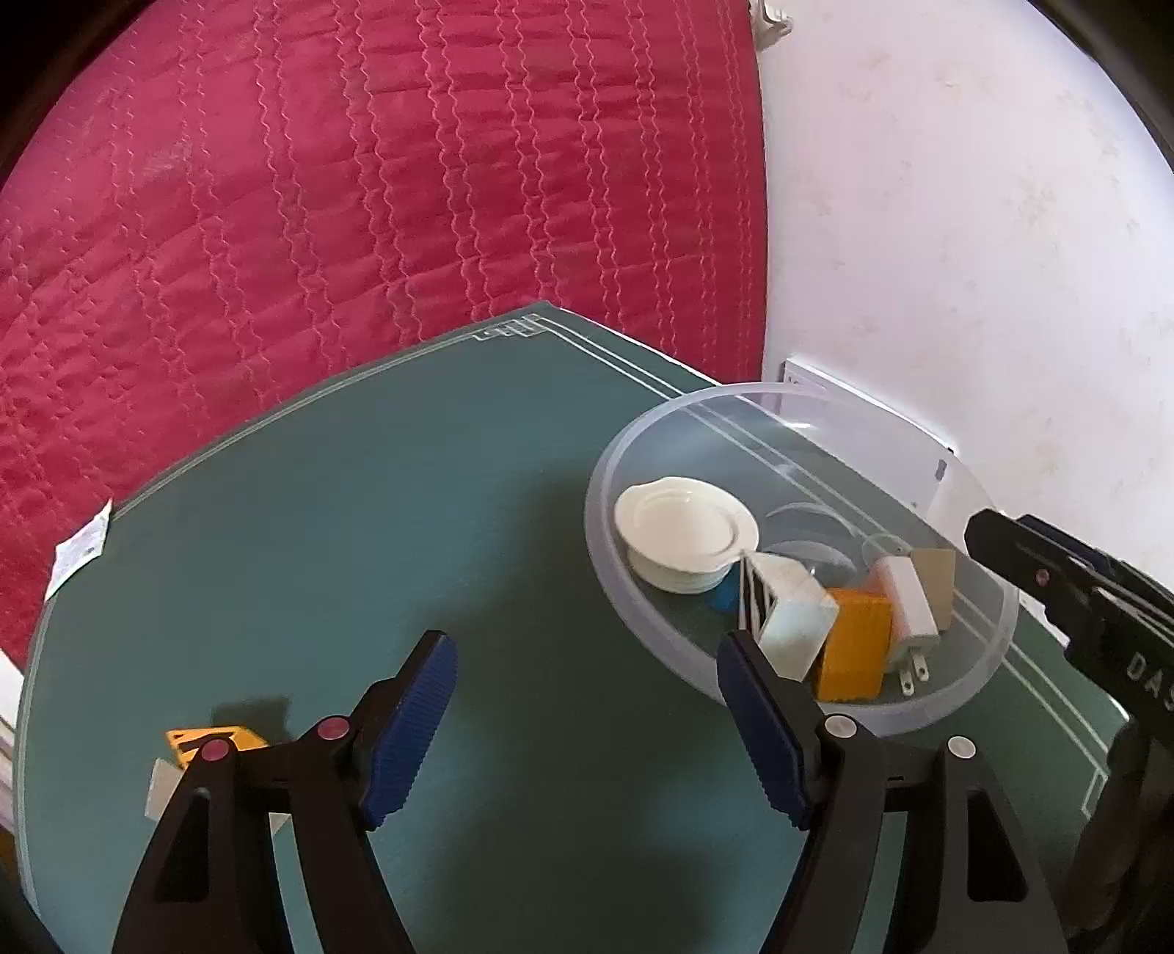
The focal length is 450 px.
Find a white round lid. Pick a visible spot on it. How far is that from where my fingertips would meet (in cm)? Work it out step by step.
Where the fingertips would meet: at (589, 634), depth ~ 13.1 cm
White round lid: at (682, 525), depth ~ 20.3 cm
Forward = object depth - fingertip depth = 20.3 - 13.1 = 7.2 cm
Right of the fingertips ~ 4.2 cm
Down from the fingertips ~ -3.1 cm
Straight-line distance = sqrt(forward**2 + right**2 + down**2) = sqrt(7.2**2 + 4.2**2 + (-3.1)**2) = 8.9 cm
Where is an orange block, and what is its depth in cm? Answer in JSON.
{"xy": [853, 650], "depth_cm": 15.1}
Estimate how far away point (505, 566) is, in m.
0.228
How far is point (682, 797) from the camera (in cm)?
13.9
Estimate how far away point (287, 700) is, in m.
0.173
